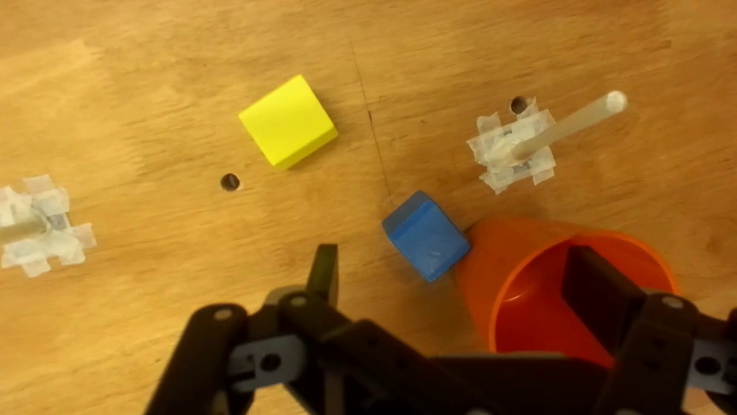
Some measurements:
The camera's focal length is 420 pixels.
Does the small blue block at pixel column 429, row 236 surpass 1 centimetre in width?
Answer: yep
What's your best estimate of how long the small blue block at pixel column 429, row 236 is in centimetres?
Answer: around 4.0 centimetres
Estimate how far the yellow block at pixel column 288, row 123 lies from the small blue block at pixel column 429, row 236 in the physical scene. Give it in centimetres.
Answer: around 8.5 centimetres
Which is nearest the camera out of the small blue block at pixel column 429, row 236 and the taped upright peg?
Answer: the taped upright peg
